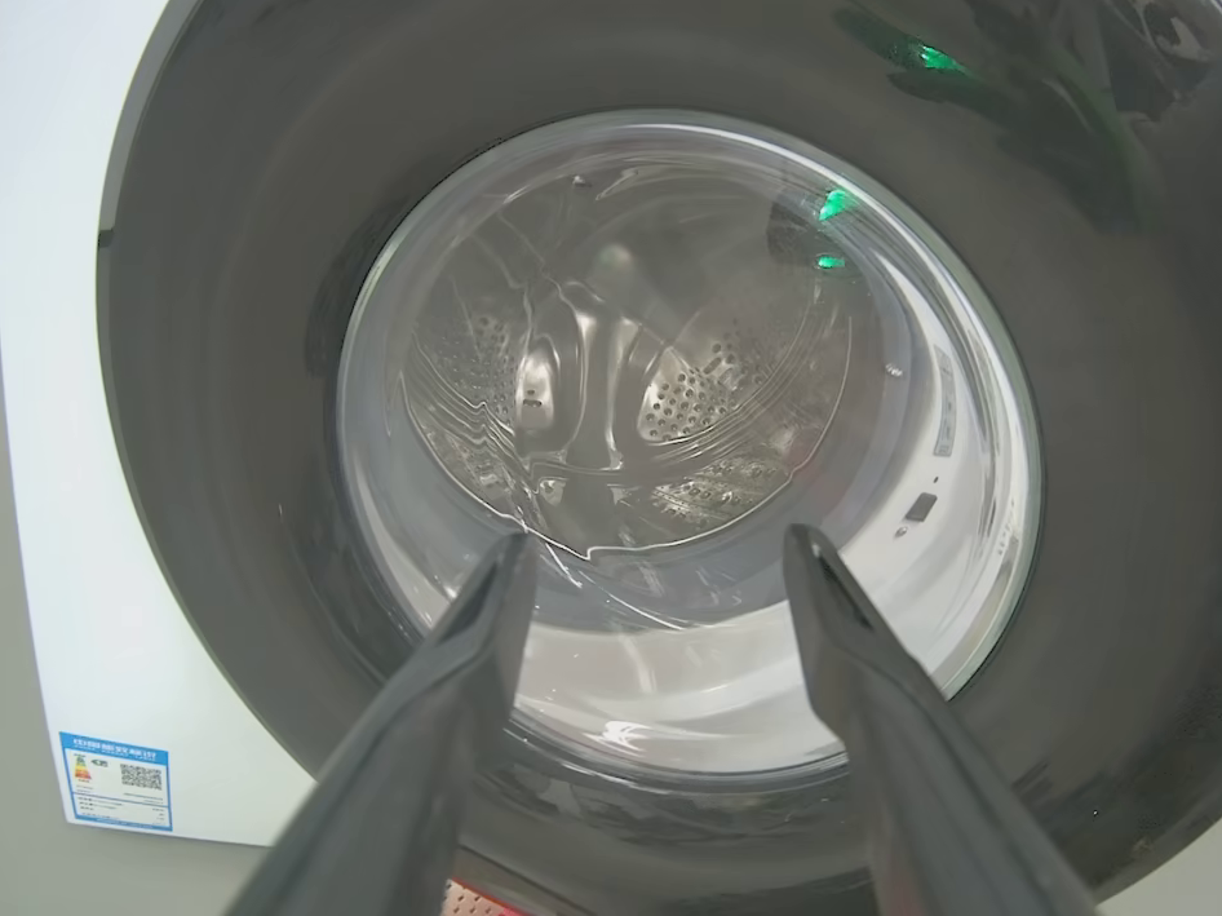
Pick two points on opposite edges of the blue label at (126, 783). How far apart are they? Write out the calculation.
Real size ≈ 6.9 cm
Edges: (64, 777), (171, 788)
Apparent size = √((171 - 64)² + (788 - 777)²) = 108 px
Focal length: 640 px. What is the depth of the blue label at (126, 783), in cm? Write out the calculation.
Distance = focal length × real size / apparent size = 640 × 6.9 / 108 = 40.9 cm
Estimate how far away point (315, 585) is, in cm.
30.5
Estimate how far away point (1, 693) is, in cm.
47.8
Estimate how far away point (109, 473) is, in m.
0.286
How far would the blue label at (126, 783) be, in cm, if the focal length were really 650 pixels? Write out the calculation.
Distance = focal length × real size / apparent size = 650 × 6.9 / 108 = 41.5 cm
